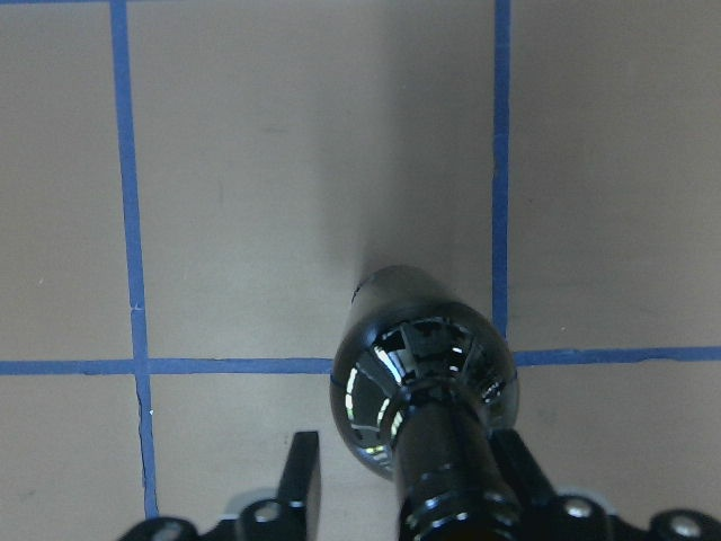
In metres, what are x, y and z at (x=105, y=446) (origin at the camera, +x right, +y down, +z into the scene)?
(-0.179, 0.122, 0.359)

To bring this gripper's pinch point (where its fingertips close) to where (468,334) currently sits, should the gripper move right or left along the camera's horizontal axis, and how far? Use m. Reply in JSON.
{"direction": "right", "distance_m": 0.026}

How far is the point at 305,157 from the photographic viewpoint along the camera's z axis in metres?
0.34

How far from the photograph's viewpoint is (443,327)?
18.8 cm

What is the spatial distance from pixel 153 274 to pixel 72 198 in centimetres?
7.1

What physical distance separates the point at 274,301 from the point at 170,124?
0.431 feet

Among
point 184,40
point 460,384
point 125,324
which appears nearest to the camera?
point 460,384

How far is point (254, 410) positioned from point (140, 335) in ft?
0.30

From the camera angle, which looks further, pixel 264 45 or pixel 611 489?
pixel 611 489

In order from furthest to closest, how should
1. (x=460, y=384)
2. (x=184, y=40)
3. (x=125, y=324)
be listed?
(x=125, y=324) > (x=184, y=40) > (x=460, y=384)

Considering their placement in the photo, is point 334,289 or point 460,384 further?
point 334,289

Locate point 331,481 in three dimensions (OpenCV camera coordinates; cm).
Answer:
(-2.3, 14.8, 36.3)

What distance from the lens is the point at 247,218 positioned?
341 millimetres

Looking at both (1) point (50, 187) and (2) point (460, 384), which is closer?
(2) point (460, 384)

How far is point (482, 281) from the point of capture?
0.35 m

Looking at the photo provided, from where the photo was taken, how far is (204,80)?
1.082 ft

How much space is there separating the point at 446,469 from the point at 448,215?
235 mm

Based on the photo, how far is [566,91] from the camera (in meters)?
0.33

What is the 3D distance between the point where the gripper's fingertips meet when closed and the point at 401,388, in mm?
24

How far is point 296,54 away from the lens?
328 mm

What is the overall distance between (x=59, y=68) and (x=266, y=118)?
13.4cm

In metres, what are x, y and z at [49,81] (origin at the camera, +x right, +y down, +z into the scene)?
(-0.201, -0.119, 0.329)

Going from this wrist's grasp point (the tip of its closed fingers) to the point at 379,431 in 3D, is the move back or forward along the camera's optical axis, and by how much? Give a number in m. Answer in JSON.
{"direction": "forward", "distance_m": 0.023}

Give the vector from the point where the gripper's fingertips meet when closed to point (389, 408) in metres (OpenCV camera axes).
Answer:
(-0.004, -0.012, 0.015)

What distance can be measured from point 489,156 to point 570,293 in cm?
10.7

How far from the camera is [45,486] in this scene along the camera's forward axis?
36.2 centimetres

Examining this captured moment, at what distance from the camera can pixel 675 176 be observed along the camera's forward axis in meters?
0.34
